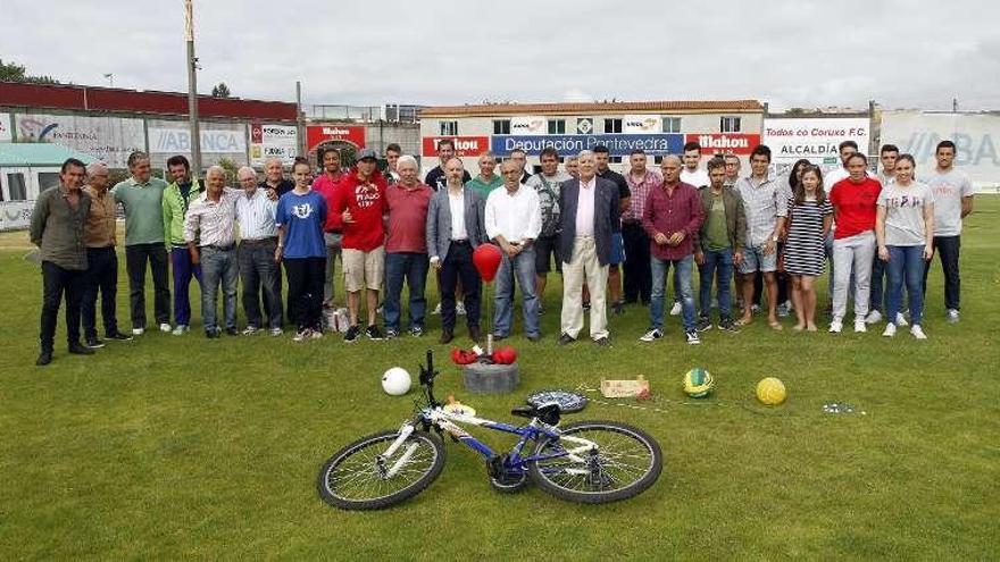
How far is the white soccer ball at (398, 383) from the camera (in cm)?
622.3
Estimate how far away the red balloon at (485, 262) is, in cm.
687.5
